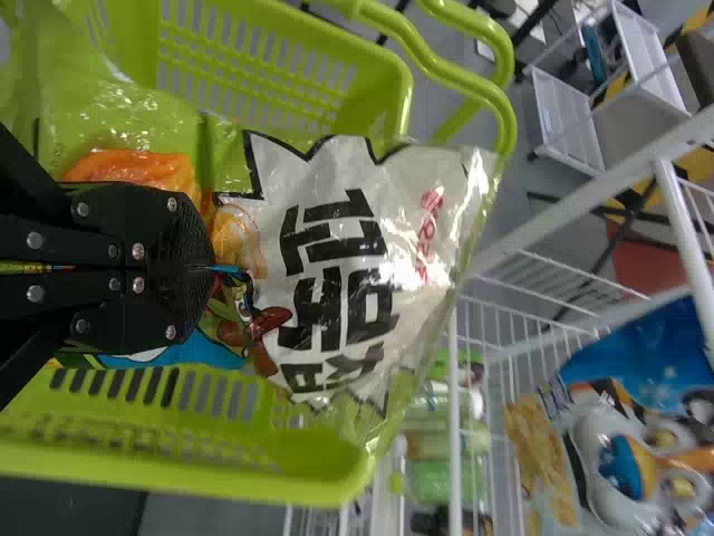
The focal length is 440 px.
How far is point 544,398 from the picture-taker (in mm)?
472

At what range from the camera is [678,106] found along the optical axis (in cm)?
163.0

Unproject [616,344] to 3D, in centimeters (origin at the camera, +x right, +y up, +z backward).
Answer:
(26.2, -8.2, -45.0)

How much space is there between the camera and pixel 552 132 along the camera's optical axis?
1.987m

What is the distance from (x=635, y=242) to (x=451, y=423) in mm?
1804

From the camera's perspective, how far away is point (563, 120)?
2.072 meters

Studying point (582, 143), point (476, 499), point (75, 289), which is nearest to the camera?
point (75, 289)

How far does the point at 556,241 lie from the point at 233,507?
1.494 m

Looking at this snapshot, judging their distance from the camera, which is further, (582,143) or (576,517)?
(582,143)

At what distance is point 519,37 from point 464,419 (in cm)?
214.2

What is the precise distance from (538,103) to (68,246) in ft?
7.395

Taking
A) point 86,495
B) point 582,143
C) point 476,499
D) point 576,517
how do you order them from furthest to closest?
1. point 582,143
2. point 476,499
3. point 86,495
4. point 576,517

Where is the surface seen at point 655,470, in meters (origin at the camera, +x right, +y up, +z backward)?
(0.257, -0.181, -0.382)

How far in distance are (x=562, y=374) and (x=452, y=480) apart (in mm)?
168

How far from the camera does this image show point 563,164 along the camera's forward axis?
79.39 inches

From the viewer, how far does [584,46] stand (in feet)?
8.326

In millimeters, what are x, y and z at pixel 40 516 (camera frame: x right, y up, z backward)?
(-403, -316, -548)

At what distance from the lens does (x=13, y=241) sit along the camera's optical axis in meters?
0.090

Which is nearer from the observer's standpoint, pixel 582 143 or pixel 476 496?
pixel 476 496

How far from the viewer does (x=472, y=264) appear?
20.11 inches

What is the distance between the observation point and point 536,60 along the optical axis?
7.125ft

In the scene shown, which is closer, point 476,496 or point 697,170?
point 476,496

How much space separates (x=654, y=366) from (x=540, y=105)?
6.260 ft
